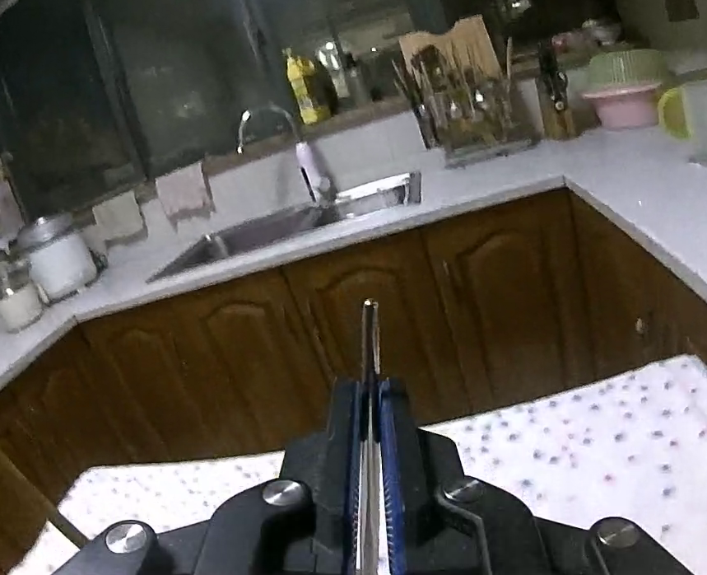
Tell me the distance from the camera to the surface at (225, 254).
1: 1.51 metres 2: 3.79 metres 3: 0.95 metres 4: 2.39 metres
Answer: 1
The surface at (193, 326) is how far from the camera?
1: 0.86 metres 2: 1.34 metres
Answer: 2
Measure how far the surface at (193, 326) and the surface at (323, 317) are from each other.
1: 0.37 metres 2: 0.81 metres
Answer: 1
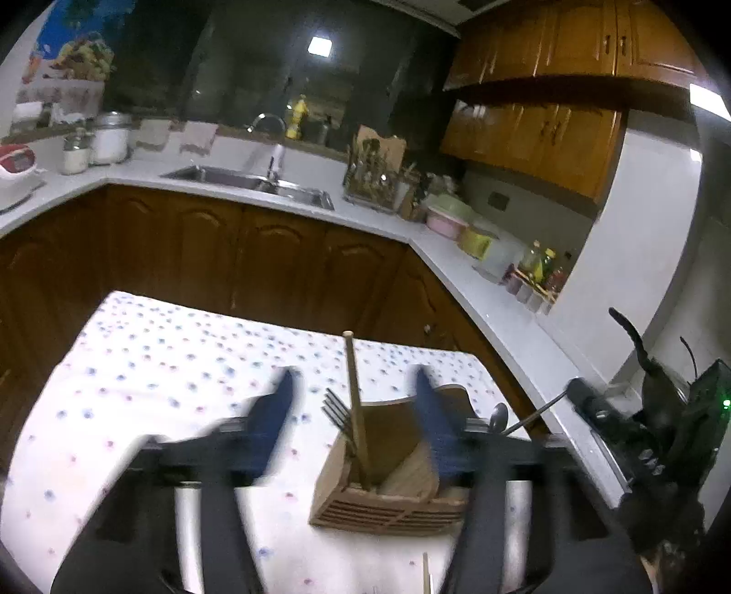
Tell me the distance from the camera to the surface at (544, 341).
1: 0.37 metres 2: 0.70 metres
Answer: 2
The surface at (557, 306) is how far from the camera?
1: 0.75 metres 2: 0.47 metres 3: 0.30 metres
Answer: 1
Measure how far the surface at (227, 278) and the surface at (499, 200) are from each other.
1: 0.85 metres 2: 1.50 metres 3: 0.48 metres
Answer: 2
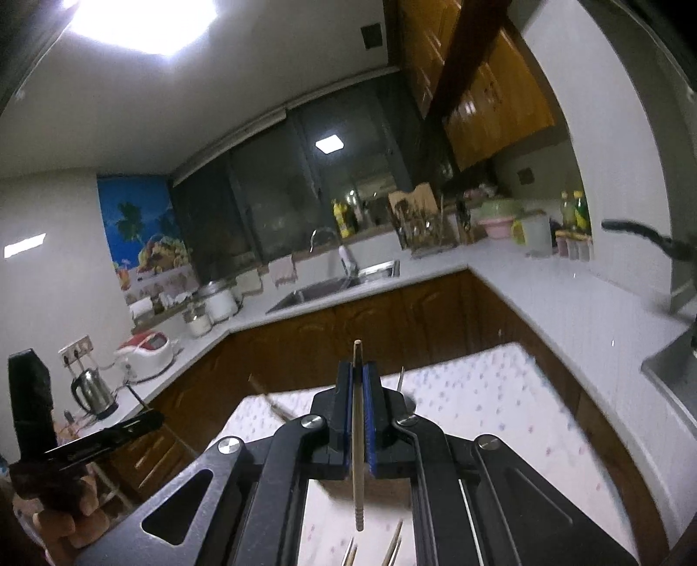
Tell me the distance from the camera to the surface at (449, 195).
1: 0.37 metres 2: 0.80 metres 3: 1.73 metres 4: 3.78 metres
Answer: 3
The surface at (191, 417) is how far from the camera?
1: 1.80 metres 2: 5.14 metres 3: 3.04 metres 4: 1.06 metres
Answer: 4
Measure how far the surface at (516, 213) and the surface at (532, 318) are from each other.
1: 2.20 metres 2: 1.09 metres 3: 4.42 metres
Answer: 2
